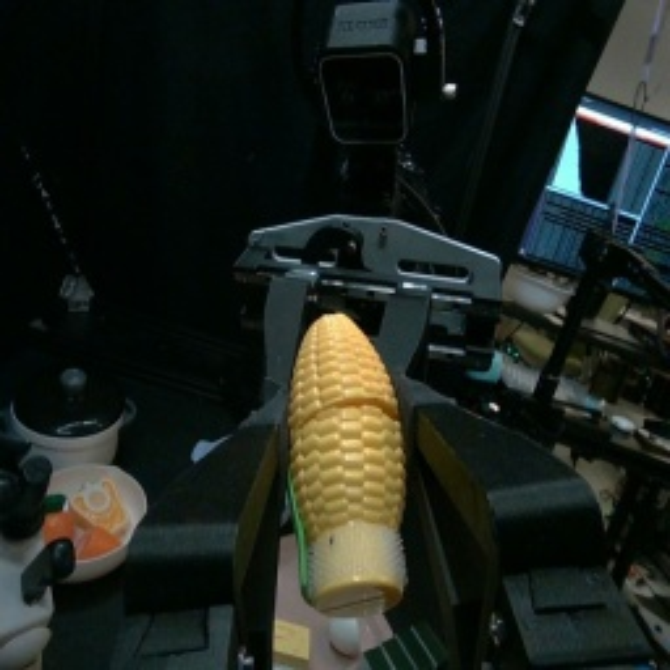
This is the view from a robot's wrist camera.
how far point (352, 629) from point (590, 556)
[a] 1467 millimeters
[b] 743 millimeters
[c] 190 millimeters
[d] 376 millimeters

[d] 376 millimeters

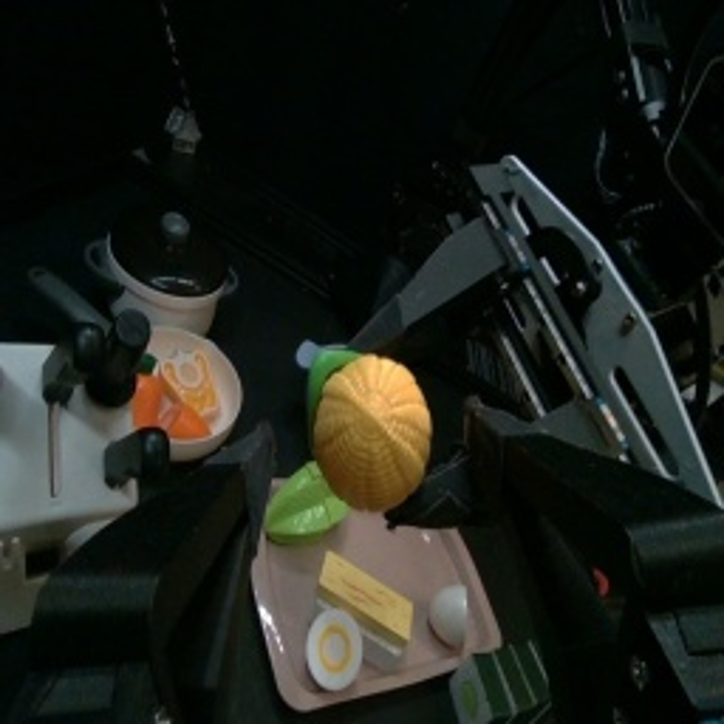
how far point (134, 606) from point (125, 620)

2 millimeters

